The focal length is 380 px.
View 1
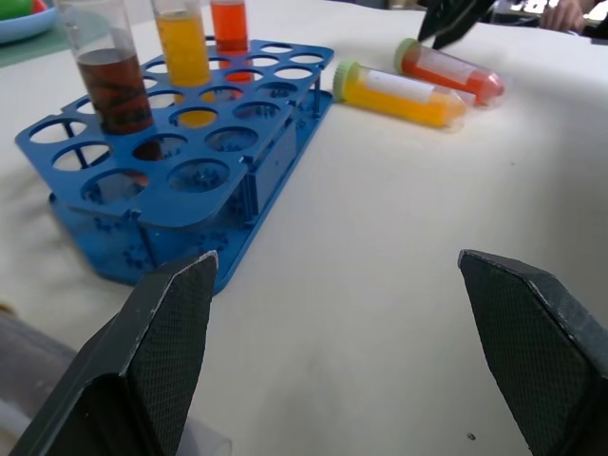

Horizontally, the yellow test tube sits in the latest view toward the right.
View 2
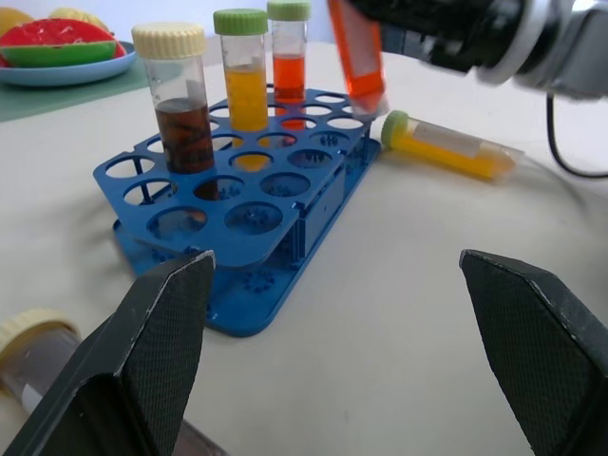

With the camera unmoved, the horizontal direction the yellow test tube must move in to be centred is left.
